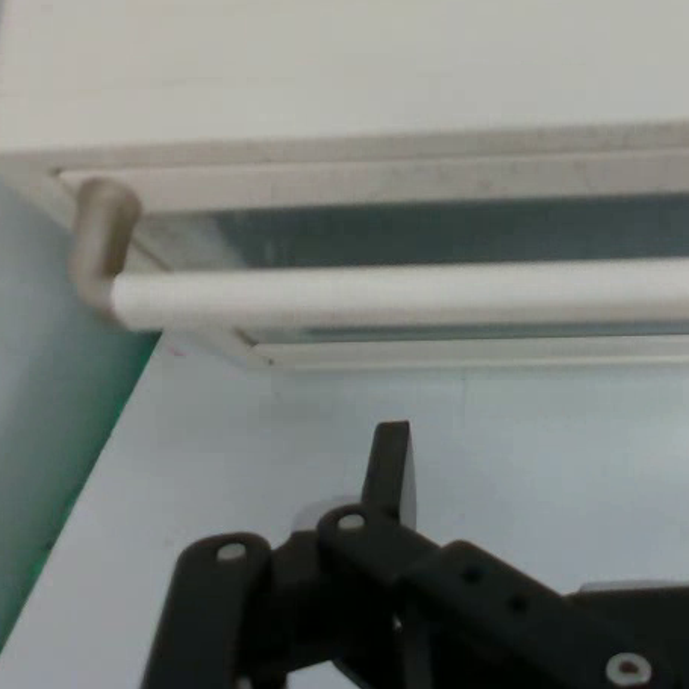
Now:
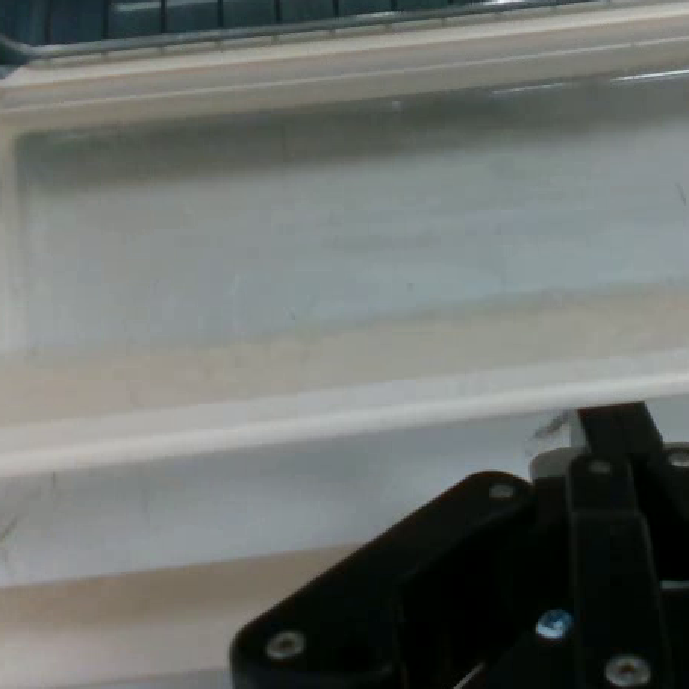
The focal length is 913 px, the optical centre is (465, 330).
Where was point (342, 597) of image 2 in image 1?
on the gripper
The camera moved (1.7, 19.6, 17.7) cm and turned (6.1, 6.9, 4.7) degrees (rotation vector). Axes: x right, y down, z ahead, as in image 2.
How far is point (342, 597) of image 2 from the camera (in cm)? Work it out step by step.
Same point in image 1: it moves with the camera, so can't triangulate
Estimated depth ≈ 11.7 cm
